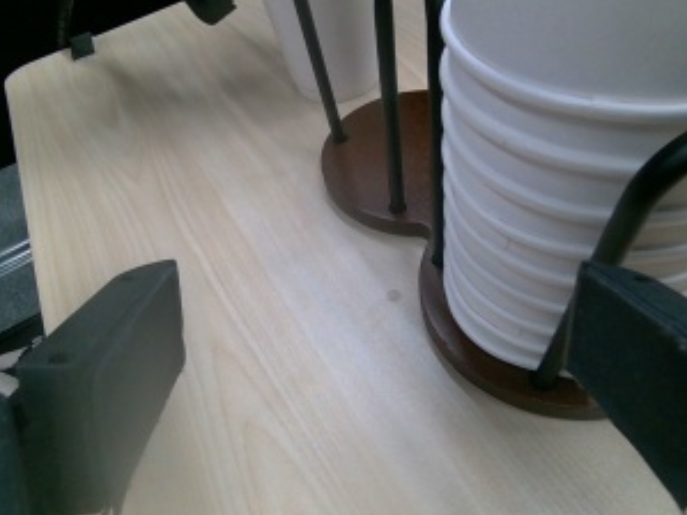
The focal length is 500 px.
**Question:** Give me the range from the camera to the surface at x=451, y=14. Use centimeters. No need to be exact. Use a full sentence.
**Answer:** The estimated depth of the surface at x=451, y=14 from the camera is 12 cm.

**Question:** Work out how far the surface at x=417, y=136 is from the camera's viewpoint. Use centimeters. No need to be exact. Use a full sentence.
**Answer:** In camera coordinates, the surface at x=417, y=136 has a depth of 27 cm.

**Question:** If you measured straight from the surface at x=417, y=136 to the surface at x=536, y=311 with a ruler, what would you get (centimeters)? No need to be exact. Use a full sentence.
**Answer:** The direct distance between the surface at x=417, y=136 and the surface at x=536, y=311 works out to 15 cm.

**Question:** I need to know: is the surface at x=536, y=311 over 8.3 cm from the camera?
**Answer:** Yes

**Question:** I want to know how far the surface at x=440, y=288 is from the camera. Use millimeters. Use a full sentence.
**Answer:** The distance from the camera to the surface at x=440, y=288 is 209 mm.

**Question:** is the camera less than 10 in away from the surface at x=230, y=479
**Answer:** Yes

